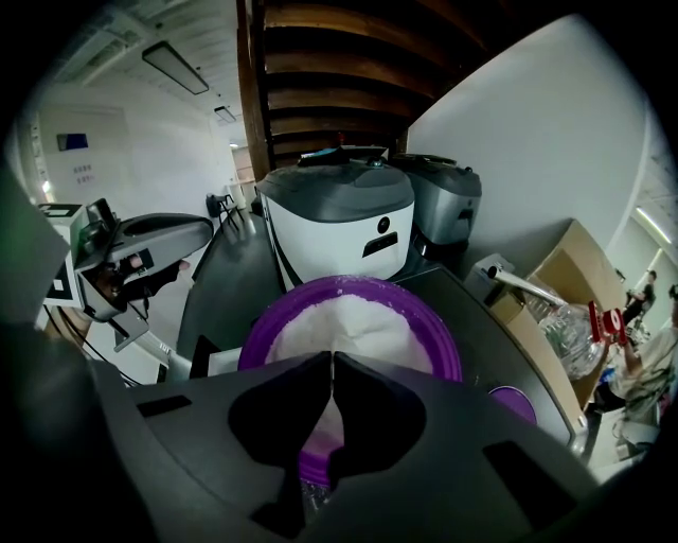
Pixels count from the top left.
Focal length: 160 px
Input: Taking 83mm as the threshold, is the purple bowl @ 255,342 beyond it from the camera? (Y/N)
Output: Y
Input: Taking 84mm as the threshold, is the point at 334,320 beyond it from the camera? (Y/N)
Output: Y
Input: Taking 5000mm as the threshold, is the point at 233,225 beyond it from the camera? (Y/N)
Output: N
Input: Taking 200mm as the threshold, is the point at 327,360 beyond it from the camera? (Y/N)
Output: N
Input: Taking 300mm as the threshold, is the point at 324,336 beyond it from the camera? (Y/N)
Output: N
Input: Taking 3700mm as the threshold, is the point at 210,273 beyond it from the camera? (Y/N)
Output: N
